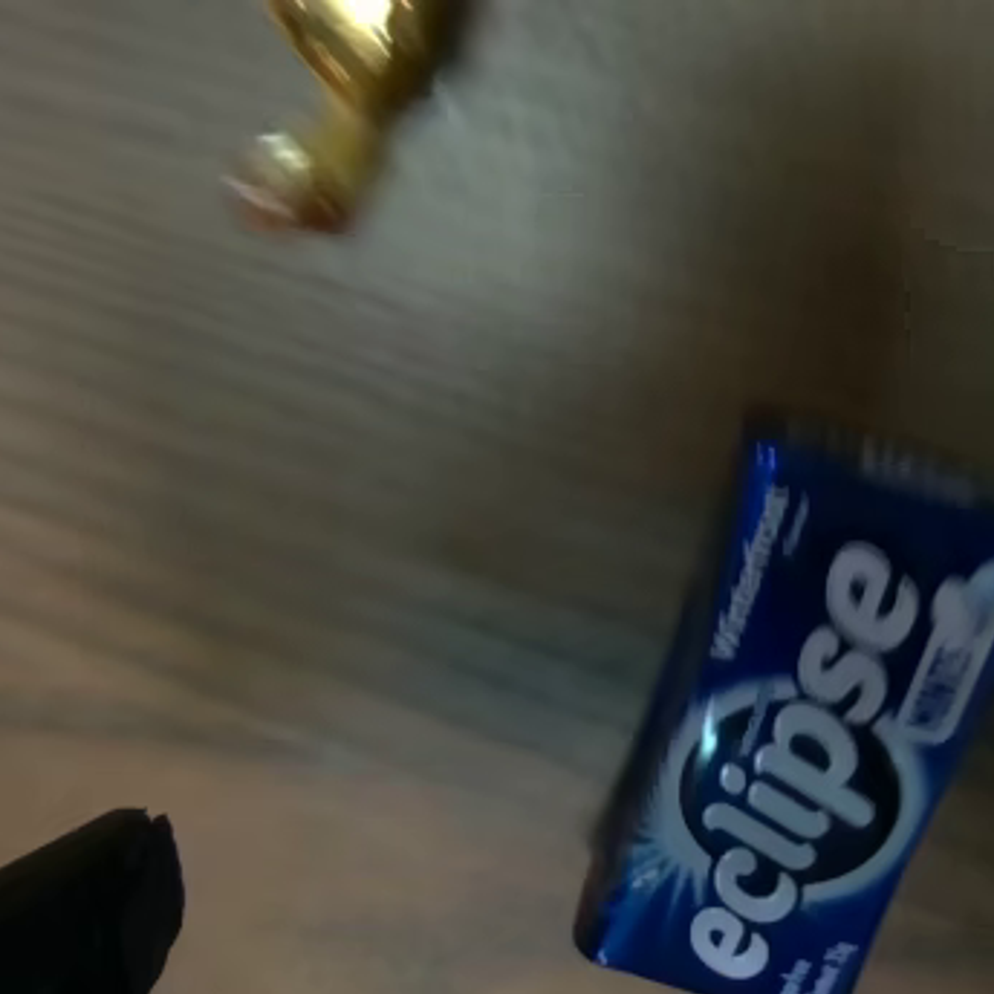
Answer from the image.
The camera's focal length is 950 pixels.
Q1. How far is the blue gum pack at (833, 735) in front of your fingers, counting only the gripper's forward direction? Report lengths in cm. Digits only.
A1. 2.9

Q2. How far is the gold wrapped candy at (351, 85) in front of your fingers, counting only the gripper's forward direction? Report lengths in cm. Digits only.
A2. 8.4

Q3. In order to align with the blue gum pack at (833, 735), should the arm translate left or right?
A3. right

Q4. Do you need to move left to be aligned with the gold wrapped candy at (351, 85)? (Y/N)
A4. Y.

